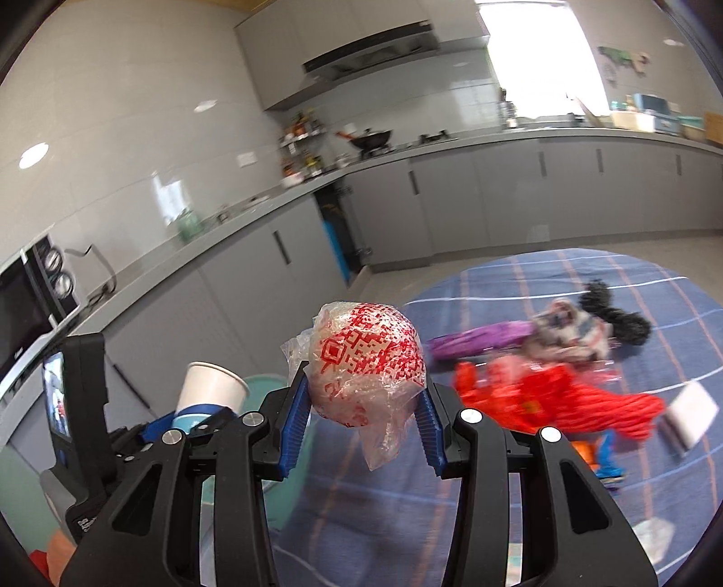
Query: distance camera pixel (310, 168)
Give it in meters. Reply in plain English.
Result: In camera coordinates, pixel (310, 168) has a depth of 2.062 meters.
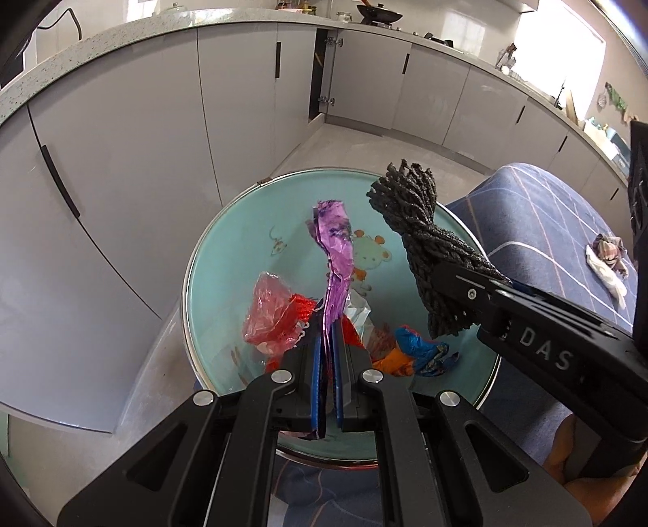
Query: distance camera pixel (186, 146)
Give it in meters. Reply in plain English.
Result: In camera coordinates, pixel (186, 146) has a depth of 0.480 meters.
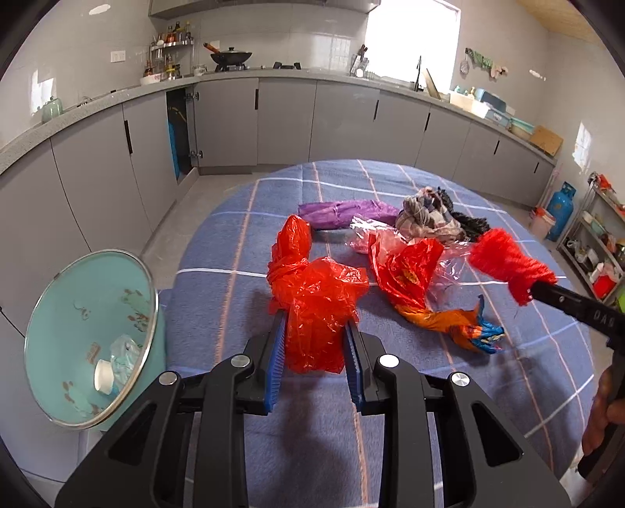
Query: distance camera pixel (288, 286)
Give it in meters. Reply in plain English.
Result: In camera coordinates, pixel (288, 286) has a depth of 0.115 meters.
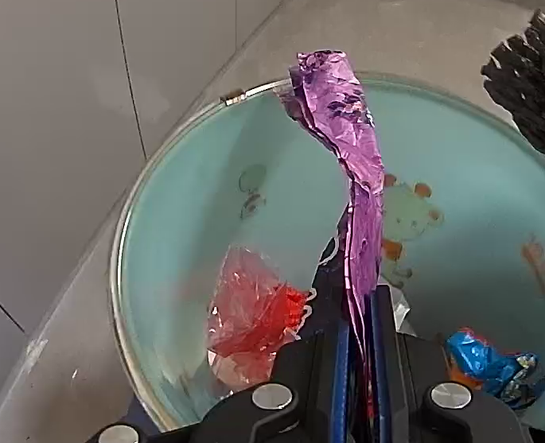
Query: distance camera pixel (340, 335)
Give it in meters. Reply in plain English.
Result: In camera coordinates, pixel (340, 335) has a depth of 0.101 meters.
